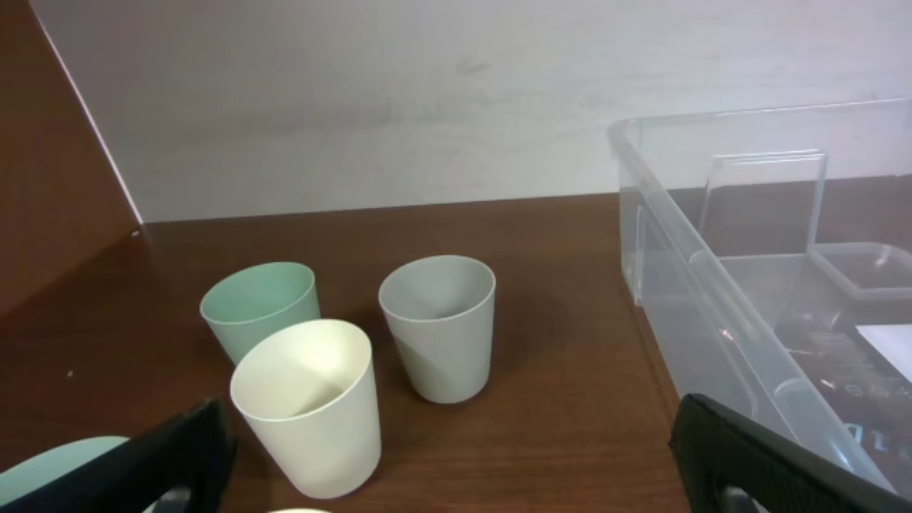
**Question:** Using the pale green cup at (261,299) as the anchor, say whether the grey cup at (438,289) is right or left of it in the image.
**Answer:** right

**Question:** If the goal is clearance from the container at (767,191), is the correct sideways move for the gripper right or left?
**Answer:** left

**Question:** If the container at (767,191) were slid to the grey cup at (438,289), which way would it move in the image, down or up?
**Answer:** down

**Question:** With respect to the picture, does the pale green cup at (261,299) head down or up to reach the container at (767,191)?
**Answer:** up

